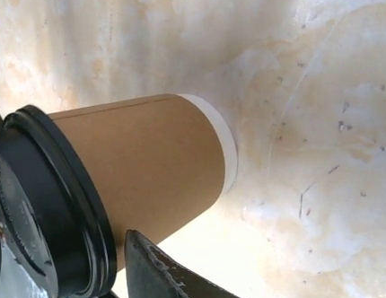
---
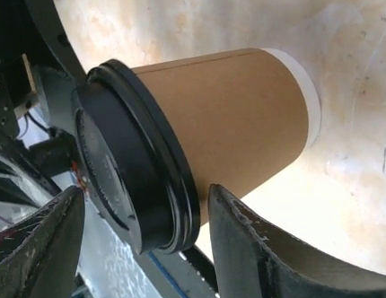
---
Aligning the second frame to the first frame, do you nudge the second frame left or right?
Left.
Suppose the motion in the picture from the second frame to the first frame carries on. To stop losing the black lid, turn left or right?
Left.
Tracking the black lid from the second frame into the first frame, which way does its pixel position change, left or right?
Left.
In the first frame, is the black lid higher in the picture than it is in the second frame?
No.
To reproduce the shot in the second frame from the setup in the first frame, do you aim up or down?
Down.
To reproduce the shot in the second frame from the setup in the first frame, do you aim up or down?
Down.
